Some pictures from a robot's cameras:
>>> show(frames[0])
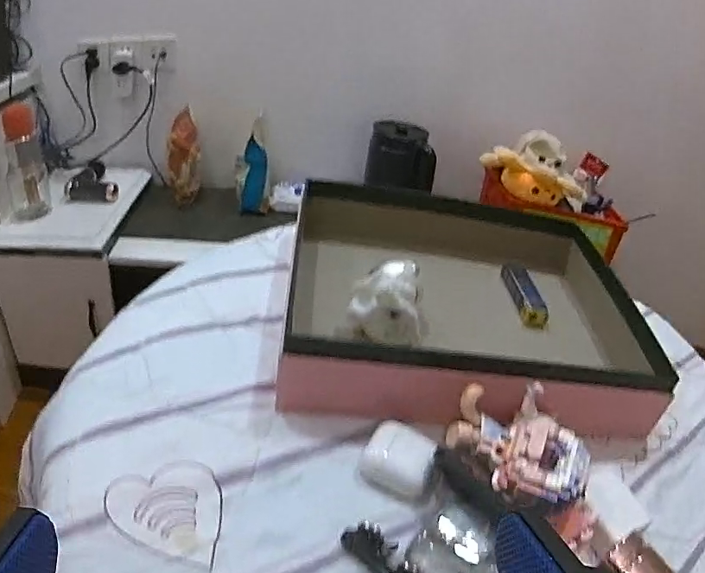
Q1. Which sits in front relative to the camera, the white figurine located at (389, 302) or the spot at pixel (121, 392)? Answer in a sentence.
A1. Checking the white figurine located at (389, 302) against the spot at pixel (121, 392), the one with less depth is the spot at pixel (121, 392).

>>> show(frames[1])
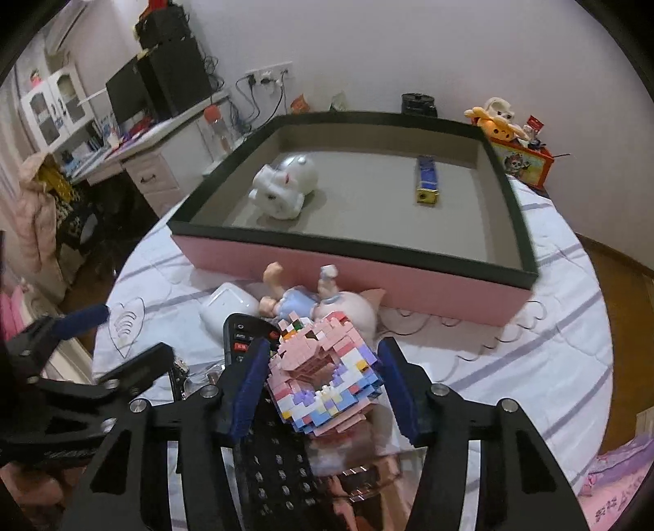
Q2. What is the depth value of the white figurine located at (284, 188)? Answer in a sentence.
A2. The range from the camera to the white figurine located at (284, 188) is 21.1 cm.

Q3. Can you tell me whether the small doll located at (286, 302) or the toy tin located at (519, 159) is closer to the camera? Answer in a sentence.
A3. Measured from the camera, the closer of the small doll located at (286, 302) and the toy tin located at (519, 159) is the small doll.

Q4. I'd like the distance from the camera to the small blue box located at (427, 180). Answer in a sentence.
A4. The small blue box located at (427, 180) sits 22.3 cm from the camera.

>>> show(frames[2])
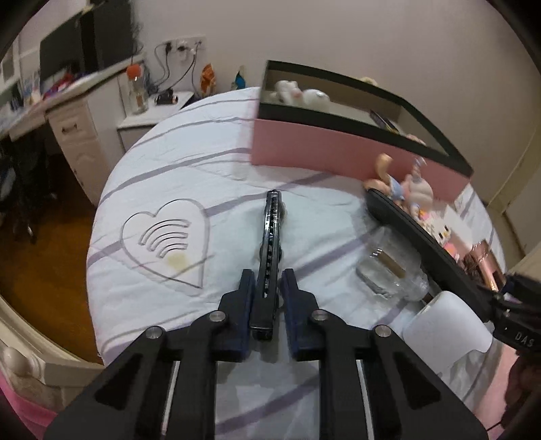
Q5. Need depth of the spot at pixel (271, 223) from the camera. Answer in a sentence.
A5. From where the picture was taken, the spot at pixel (271, 223) is about 13.1 cm away.

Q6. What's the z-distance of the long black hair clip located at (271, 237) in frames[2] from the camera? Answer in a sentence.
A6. The long black hair clip located at (271, 237) in frames[2] appears at a camera distance of 12.5 cm.

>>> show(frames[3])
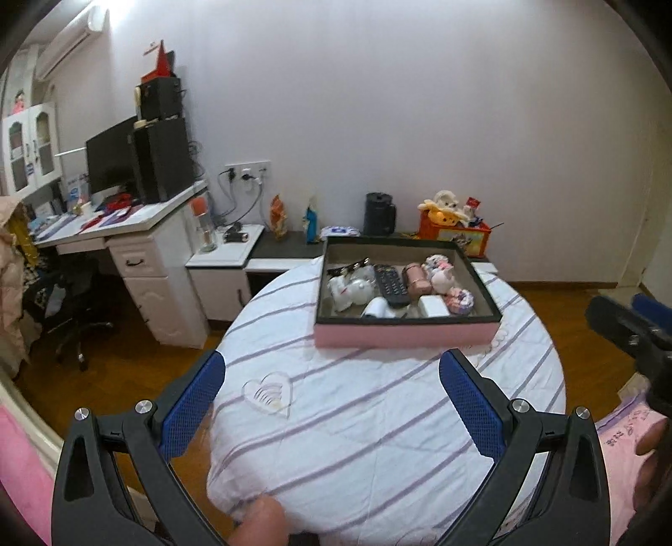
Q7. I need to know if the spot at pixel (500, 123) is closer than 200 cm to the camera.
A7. Yes

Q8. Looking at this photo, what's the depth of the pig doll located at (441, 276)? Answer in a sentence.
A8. The range from the camera to the pig doll located at (441, 276) is 40.6 cm.

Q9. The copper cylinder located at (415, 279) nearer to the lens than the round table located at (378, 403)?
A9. No

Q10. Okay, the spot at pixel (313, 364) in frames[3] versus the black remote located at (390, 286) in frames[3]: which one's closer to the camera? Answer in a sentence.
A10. Of the two, the spot at pixel (313, 364) in frames[3] and the black remote located at (390, 286) in frames[3], the one nearest the camera is the spot at pixel (313, 364) in frames[3].

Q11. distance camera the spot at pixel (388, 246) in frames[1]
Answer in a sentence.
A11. The spot at pixel (388, 246) in frames[1] appears at a camera distance of 13.1 cm.

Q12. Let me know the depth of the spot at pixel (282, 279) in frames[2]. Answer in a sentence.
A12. The distance from the camera to the spot at pixel (282, 279) in frames[2] is 11.2 cm.

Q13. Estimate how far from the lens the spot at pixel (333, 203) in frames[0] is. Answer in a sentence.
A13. The depth at the spot at pixel (333, 203) in frames[0] is 49.8 cm.

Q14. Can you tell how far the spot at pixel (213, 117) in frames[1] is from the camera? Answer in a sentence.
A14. Seen from the camera, the spot at pixel (213, 117) in frames[1] lies at a depth of 81.2 cm.

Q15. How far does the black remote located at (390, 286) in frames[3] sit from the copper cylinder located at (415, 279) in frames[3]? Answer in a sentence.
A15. The copper cylinder located at (415, 279) in frames[3] and the black remote located at (390, 286) in frames[3] are 4.8 cm apart.

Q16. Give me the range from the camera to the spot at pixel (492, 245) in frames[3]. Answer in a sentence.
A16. The spot at pixel (492, 245) in frames[3] has a depth from the camera of 137.5 cm.

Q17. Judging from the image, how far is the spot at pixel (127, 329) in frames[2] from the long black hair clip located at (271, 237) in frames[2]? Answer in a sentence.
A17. The segment joining the spot at pixel (127, 329) in frames[2] and the long black hair clip located at (271, 237) in frames[2] has a length of 10.3 cm.

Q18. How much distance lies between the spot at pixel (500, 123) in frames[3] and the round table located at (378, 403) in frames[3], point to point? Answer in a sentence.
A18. The spot at pixel (500, 123) in frames[3] and the round table located at (378, 403) in frames[3] sit about 144.3 cm from each other.

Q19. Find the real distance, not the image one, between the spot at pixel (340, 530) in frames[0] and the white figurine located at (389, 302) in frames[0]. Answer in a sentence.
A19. A string stretched from the spot at pixel (340, 530) in frames[0] to the white figurine located at (389, 302) in frames[0] would measure 16.1 cm.

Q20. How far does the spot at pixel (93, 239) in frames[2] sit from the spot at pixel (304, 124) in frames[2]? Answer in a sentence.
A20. The straight-line distance between the spot at pixel (304, 124) in frames[2] and the spot at pixel (93, 239) in frames[2] is 18.8 cm.

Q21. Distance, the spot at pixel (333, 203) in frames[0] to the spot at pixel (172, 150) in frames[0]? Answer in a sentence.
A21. The spot at pixel (333, 203) in frames[0] and the spot at pixel (172, 150) in frames[0] are 79.9 cm apart.

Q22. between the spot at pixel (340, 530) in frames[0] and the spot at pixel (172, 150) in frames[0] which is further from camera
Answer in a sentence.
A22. Between the spot at pixel (340, 530) in frames[0] and the spot at pixel (172, 150) in frames[0], the more distant from the lens is the spot at pixel (172, 150) in frames[0].

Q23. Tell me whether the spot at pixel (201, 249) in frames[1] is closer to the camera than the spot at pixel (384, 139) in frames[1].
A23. Yes

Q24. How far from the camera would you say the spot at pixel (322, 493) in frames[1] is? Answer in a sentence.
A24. The spot at pixel (322, 493) in frames[1] lies at roughly 8.8 cm from the camera.

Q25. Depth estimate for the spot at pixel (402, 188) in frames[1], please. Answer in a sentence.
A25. The spot at pixel (402, 188) in frames[1] is at a depth of 24.4 cm.

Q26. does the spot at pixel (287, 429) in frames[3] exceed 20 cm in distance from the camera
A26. Yes

